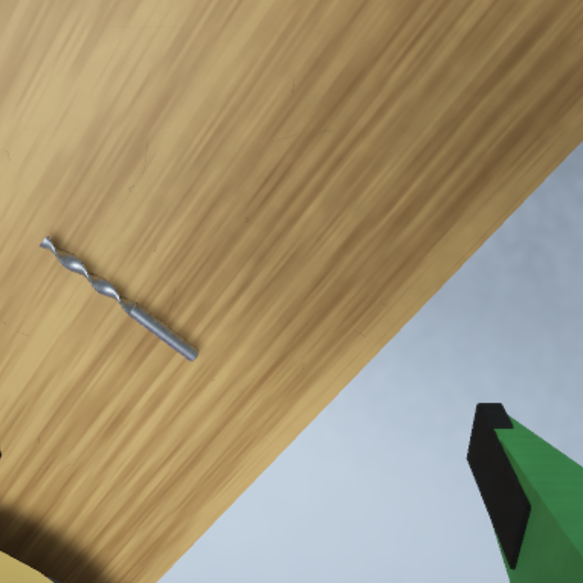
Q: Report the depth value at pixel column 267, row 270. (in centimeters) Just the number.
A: 21.8
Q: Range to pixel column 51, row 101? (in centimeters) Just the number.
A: 18.8
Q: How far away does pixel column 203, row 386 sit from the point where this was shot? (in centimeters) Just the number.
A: 24.0
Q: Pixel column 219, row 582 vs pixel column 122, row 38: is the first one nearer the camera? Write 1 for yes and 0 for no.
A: 0
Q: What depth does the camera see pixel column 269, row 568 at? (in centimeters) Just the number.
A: 29.0
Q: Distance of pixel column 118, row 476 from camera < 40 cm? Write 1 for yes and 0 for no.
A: 1
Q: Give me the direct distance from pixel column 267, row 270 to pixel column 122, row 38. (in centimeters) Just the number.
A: 8.8
